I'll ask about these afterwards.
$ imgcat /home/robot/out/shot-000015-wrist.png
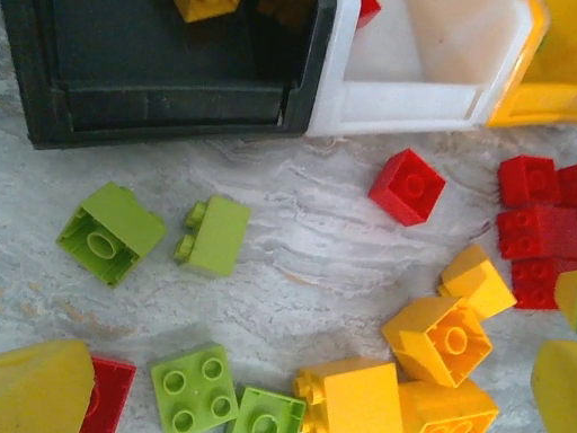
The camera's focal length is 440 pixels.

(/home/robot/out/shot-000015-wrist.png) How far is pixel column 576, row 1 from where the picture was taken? ~31.3 cm.
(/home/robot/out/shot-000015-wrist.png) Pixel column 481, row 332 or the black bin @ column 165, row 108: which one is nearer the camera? The black bin @ column 165, row 108.
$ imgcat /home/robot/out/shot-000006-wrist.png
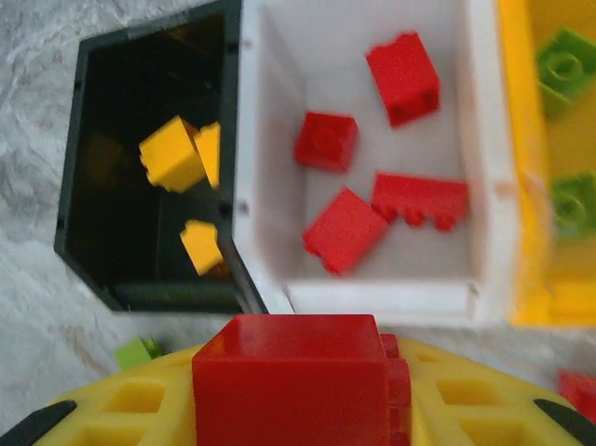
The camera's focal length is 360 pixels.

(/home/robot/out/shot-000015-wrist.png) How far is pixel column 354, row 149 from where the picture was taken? ~26.4 cm.
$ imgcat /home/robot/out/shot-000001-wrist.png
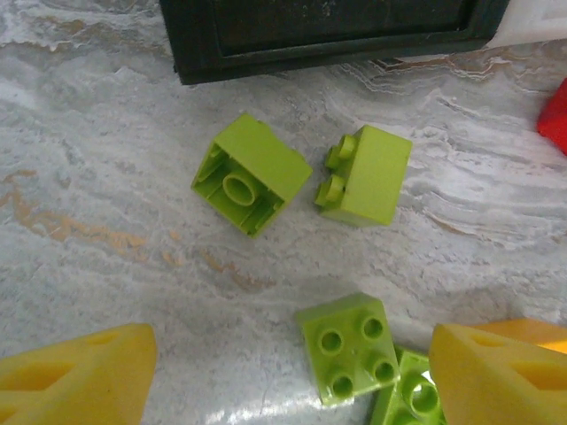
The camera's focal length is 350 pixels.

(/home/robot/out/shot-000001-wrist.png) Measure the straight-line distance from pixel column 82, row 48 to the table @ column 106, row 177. ~5.4 cm.
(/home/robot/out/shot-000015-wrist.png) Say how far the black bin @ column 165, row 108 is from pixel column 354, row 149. ~12.1 cm.
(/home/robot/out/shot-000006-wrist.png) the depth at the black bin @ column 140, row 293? ~23.2 cm.
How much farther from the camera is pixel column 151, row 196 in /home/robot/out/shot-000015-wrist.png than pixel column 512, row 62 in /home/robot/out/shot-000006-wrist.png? 7.2 cm.
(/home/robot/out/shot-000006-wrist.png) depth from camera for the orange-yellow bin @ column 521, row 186 ~13.5 cm.
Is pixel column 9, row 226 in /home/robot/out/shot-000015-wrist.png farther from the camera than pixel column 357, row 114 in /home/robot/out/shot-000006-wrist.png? Nope.
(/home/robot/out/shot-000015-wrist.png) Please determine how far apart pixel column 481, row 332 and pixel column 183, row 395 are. ~14.7 cm.
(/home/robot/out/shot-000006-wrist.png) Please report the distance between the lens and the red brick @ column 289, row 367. ~5.7 cm.
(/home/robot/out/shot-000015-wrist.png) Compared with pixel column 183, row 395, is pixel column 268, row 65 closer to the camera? Nope.
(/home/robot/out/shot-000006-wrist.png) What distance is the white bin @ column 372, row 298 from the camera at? ~18.5 cm.
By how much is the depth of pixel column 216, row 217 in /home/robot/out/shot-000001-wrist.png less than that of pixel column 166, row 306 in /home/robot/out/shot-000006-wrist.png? 9.2 cm.
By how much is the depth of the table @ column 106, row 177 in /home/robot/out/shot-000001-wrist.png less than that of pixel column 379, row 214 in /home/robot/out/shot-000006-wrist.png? 6.4 cm.
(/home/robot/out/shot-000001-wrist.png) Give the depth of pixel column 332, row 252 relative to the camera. ~14.8 cm.
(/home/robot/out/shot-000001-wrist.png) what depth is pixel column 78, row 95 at ~13.7 cm.
